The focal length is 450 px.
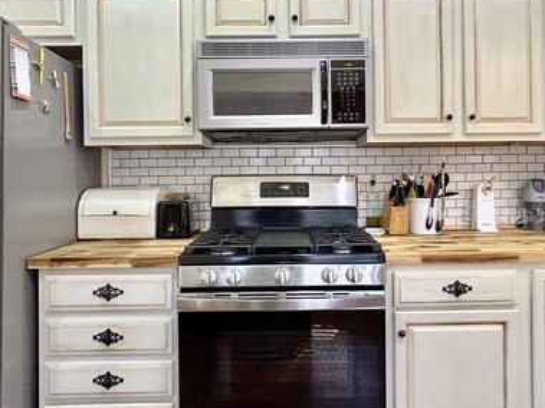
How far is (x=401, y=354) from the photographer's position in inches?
68.1

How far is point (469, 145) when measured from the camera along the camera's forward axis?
7.57ft

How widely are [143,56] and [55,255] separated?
95 centimetres

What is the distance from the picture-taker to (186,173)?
2401 millimetres

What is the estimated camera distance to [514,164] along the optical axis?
233 cm

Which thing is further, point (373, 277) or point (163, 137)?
point (163, 137)

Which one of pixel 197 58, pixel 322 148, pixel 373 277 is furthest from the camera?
pixel 322 148

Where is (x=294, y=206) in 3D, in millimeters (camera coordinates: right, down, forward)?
(114, 6, 2274)

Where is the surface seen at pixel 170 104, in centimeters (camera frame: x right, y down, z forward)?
(-47, -47, 208)

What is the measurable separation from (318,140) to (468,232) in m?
0.89

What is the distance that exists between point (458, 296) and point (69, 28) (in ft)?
6.71

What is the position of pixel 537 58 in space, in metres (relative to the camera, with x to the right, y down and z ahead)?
(1.23, -0.68, 1.98)

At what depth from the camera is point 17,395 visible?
5.63 feet

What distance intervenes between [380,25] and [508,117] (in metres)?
0.74

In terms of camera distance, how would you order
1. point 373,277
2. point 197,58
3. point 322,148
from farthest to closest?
point 322,148
point 197,58
point 373,277

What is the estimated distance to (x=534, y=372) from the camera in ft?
5.63

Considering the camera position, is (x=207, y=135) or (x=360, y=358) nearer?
(x=360, y=358)

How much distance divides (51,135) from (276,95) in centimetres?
96

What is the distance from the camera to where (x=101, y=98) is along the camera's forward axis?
82.3 inches

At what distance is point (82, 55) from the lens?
2.10 meters

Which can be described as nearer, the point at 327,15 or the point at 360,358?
the point at 360,358

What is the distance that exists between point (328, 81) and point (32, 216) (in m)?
1.32

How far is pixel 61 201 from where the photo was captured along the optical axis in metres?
2.01
